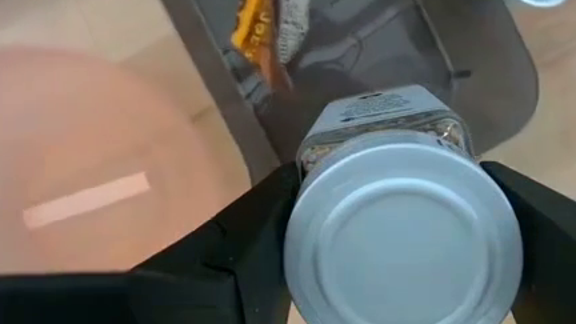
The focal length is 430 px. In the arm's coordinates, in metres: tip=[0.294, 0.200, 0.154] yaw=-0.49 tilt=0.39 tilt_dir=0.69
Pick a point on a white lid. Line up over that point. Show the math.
White lid: pixel (404, 239)
Spot straight below the gripper: (387, 176)
Error right in the picture ~ -0.007 m, ignoring height (the point only appears right of the landing spot because of the viewpoint)
Error up in the picture ~ -0.005 m
Picture right, in the arm's axes = (cos(yaw), sin(yaw)) = (cos(-0.49), sin(-0.49)) = (0.882, -0.471)
Picture up, in the arm's axes = (-sin(yaw), cos(yaw)) = (0.471, 0.882)
Move = error right * picture right + error up * picture up = -0.007 * (0.882, -0.471) + (-0.005) * (0.471, 0.882) = (-0.009, -0.001) m
New position = tip + move = (0.294, 0.200) + (-0.009, -0.001) = (0.285, 0.199) m
Distance to move = sqrt((-0.009)**2 + (-0.001)**2) = 0.009 m
Lined up to begin with (within 0.02 m)? 0.009 < 0.02, so yes
